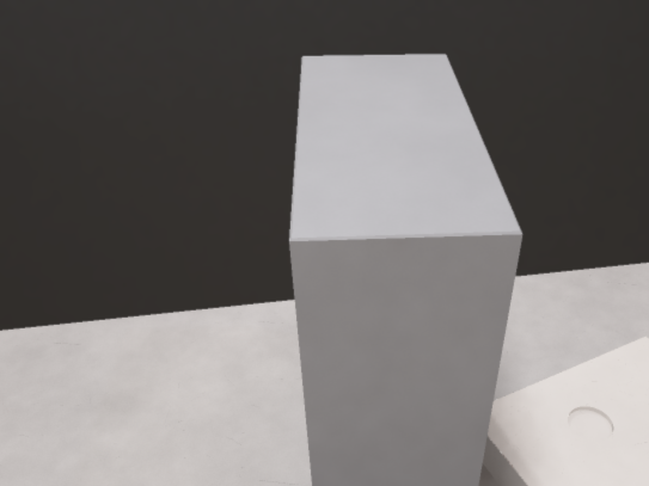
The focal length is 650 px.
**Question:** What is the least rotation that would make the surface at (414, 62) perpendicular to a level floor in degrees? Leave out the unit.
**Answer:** 90

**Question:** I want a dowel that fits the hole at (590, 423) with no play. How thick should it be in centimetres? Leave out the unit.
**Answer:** 3

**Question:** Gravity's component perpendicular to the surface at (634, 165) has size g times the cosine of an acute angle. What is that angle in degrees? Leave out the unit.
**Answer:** 90

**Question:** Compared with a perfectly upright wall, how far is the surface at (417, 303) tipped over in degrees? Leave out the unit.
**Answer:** 0

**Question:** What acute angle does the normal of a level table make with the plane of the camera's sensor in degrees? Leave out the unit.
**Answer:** 35

